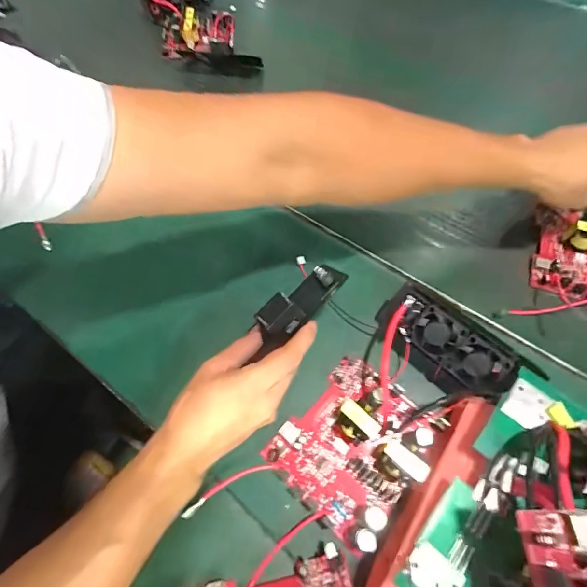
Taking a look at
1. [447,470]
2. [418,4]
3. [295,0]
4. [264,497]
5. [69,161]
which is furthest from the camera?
[295,0]

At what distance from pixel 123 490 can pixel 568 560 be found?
27.2cm

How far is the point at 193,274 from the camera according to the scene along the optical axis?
43.9 cm

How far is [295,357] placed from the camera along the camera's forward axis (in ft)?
0.93

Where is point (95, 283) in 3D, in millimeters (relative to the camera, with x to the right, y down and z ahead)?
(-250, -12, 438)

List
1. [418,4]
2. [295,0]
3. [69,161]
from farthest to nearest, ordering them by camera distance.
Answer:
[295,0]
[418,4]
[69,161]

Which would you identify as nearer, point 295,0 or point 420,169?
point 420,169

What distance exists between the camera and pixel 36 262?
1.352 ft

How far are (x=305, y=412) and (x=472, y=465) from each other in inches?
5.47

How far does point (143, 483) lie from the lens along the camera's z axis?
0.25m

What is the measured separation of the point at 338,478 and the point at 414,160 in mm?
270

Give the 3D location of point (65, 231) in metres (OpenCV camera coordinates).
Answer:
(-0.269, -0.073, 0.411)

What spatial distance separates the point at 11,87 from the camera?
17.6cm

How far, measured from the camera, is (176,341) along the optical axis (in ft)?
1.18

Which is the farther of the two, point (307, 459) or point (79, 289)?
point (79, 289)

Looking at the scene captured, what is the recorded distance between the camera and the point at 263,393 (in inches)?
10.60

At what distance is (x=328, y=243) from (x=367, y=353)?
0.454ft

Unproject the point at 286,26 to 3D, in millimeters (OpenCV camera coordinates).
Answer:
(-24, -870, 1129)

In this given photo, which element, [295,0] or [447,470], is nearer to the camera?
[447,470]

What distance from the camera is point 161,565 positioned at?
26.8 centimetres

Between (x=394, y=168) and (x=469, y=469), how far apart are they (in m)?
0.24

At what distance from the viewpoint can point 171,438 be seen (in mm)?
264

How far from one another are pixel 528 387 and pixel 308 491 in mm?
196
